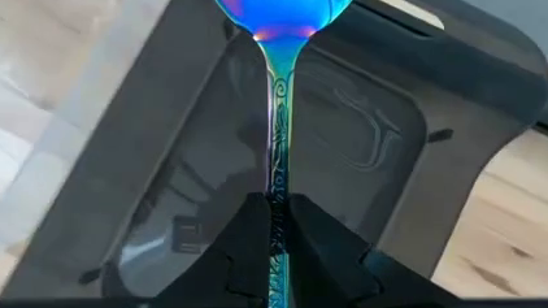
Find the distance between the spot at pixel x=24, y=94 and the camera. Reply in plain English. Depth: 22.3 centimeters.
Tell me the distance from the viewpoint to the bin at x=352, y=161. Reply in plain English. Around 22.7 centimeters.
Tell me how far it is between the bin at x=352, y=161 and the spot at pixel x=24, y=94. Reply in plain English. 18.3 centimeters
